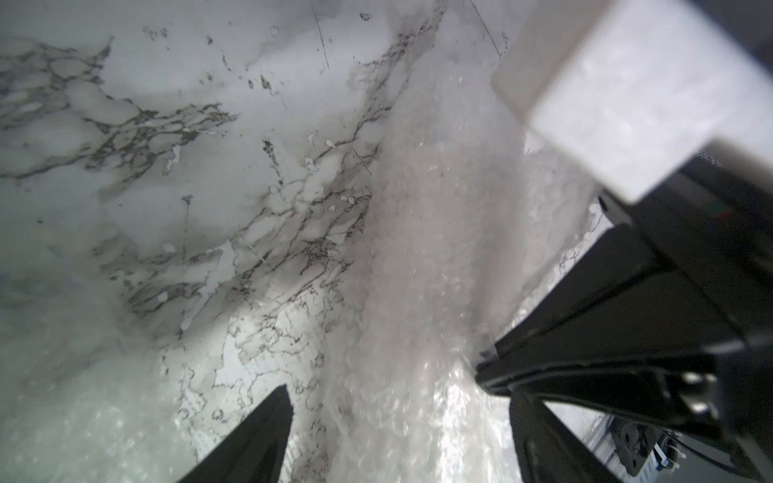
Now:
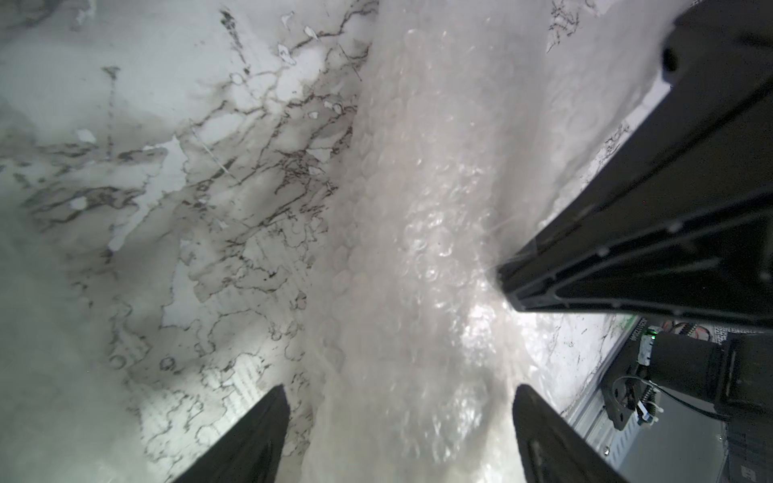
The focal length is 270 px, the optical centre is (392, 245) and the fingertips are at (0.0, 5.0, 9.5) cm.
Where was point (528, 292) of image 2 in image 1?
[494, 384]
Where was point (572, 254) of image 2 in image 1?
[521, 366]
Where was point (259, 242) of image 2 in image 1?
[288, 314]
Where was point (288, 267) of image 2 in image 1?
[310, 332]
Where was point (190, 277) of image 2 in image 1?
[236, 345]
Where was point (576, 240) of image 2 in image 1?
[523, 355]
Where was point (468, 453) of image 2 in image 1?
out of view
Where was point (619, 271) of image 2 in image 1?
[560, 379]
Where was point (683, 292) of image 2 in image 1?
[611, 398]
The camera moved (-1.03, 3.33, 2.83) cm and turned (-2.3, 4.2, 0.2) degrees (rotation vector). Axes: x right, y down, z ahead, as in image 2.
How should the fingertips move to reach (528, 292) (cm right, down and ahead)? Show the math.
Same point in image 1: (494, 384)
Lens distortion: small, but non-square pixels can throw off triangulation
Depth ≈ 9.9 cm
Right of the camera = (x - centre x) × depth / focal length = (528 - 392) × 9.9 / 270 = 5.0 cm
Down from the camera = (y - centre y) × depth / focal length = (292 - 245) × 9.9 / 270 = 1.7 cm
Offset = (right, down, depth) - fingertips = (5.0, 1.7, 9.9) - (0.0, 5.0, 9.5) = (5.0, -3.3, 0.4) cm
Between the fingers? no
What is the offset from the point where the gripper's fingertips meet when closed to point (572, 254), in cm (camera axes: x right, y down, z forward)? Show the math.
Same point in image 1: (521, 366)
Lens distortion: small, but non-square pixels can throw off triangulation
Depth ≈ 7.8 cm
Right of the camera = (x - centre x) × depth / focal length = (572 - 392) × 7.8 / 270 = 5.2 cm
Down from the camera = (y - centre y) × depth / focal length = (254 - 245) × 7.8 / 270 = 0.3 cm
Offset = (right, down, depth) - fingertips = (5.2, 0.3, 7.8) - (0.0, 5.0, 9.5) = (5.2, -4.7, -1.7) cm
Between the fingers? no
